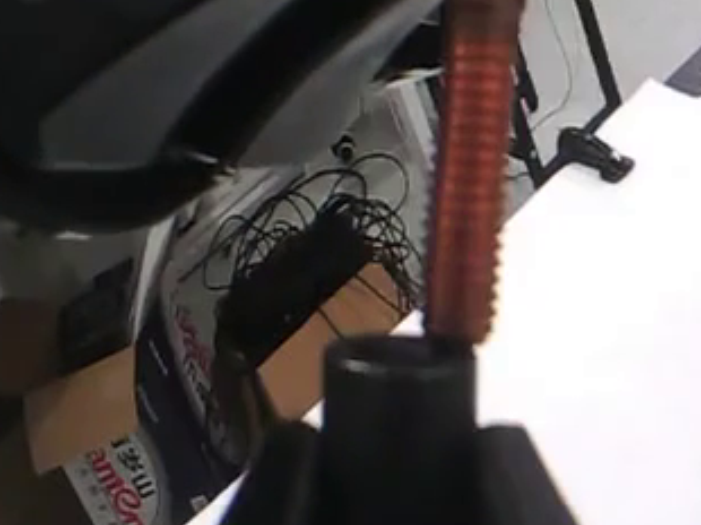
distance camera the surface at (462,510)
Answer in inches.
4 in
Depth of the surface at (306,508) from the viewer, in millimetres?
105 mm
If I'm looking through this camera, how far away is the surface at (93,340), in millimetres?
1408 mm
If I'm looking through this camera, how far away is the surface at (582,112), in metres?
2.34 m
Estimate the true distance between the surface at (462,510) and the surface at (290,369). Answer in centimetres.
135 cm
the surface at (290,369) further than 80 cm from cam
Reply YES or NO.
YES
